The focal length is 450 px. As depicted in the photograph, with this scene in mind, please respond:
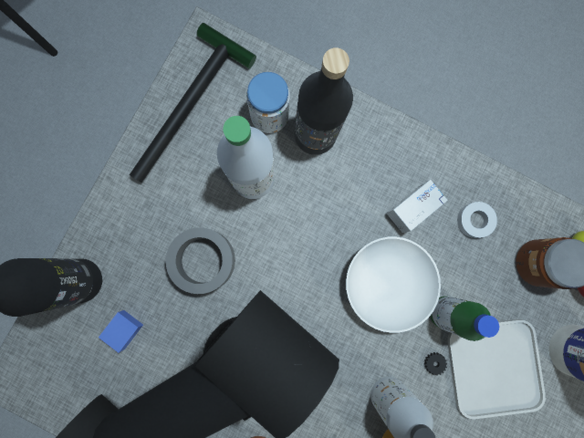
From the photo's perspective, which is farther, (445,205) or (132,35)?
(132,35)

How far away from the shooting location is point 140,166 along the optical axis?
772 mm

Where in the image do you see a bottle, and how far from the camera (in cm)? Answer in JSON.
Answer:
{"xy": [246, 158], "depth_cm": 57.0}

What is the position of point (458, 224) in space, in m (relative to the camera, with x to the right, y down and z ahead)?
(0.295, 0.011, 0.801)

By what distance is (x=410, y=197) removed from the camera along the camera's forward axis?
29.60 inches

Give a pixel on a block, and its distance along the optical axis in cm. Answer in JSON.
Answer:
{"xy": [120, 330], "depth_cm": 74.2}

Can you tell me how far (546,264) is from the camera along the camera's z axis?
27.93 inches

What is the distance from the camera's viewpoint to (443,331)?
0.786 metres

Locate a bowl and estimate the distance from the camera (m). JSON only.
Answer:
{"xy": [393, 285], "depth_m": 0.787}

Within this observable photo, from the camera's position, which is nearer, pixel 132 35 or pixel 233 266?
pixel 233 266

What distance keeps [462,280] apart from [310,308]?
0.271 metres

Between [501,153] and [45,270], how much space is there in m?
1.515

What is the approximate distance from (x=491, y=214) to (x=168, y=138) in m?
0.577

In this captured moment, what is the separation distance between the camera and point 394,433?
63.3 cm

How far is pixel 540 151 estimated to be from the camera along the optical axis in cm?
162.6

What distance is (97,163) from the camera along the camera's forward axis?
1.580m

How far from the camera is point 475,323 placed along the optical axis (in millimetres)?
633

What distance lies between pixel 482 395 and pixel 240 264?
472mm

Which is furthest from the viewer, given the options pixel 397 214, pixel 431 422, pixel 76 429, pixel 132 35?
pixel 132 35

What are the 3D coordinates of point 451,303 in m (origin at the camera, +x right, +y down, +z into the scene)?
(0.253, 0.134, 0.718)

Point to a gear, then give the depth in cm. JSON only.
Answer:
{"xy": [438, 367], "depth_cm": 77.0}
